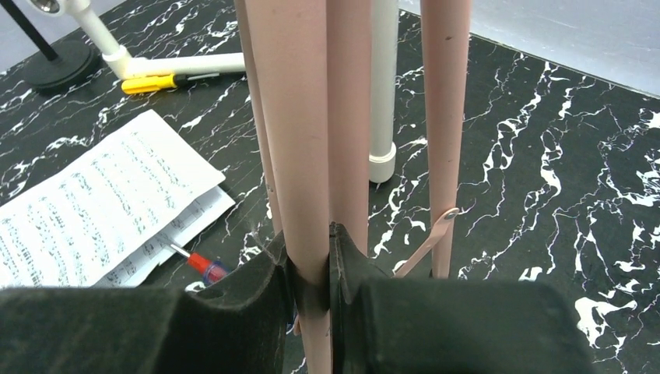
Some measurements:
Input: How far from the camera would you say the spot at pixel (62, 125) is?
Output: It's about 480 mm away.
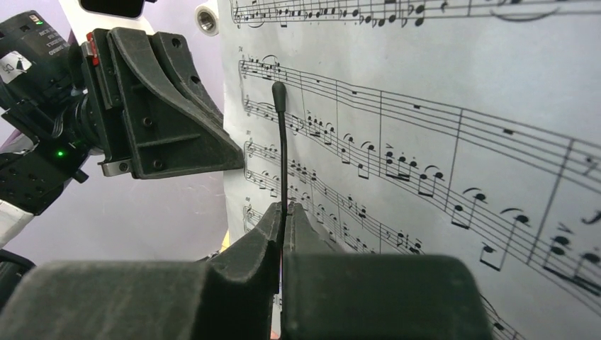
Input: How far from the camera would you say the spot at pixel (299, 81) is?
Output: It's about 126 mm away.
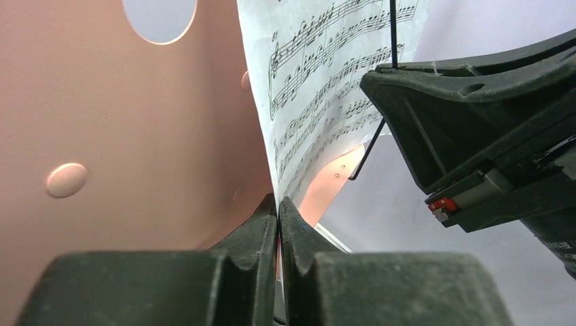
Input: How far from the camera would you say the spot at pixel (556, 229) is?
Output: It's about 109 mm away.
